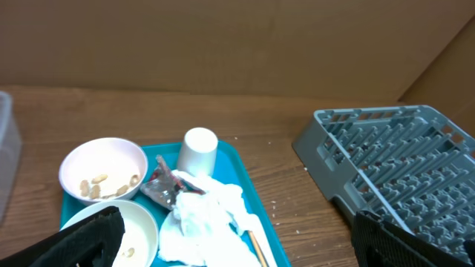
- Is the teal tray seen at (230, 170) less than 93 centimetres from the gripper's fingertips?
- Yes.
